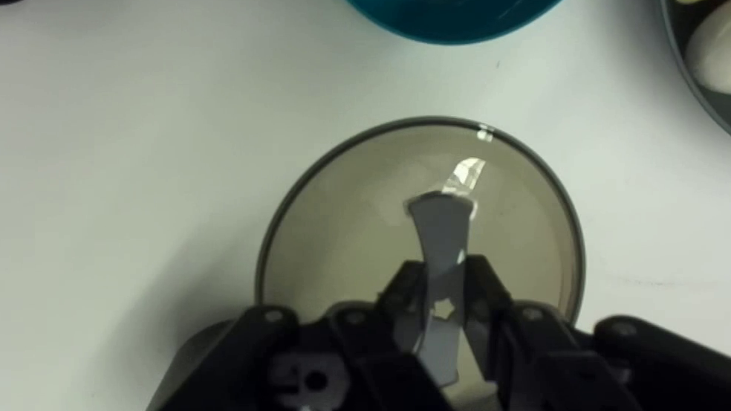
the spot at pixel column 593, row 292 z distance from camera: 34.1 centimeters.
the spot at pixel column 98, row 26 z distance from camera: 26.9 centimeters.
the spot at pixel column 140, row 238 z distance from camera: 31.3 centimeters.
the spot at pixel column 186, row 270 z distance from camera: 32.2 centimeters.
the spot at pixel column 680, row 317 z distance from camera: 35.1 centimeters.
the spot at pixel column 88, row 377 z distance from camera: 34.9 centimeters.
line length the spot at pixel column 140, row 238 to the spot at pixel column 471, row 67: 20.9 centimeters.
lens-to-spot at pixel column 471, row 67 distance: 28.6 centimeters.
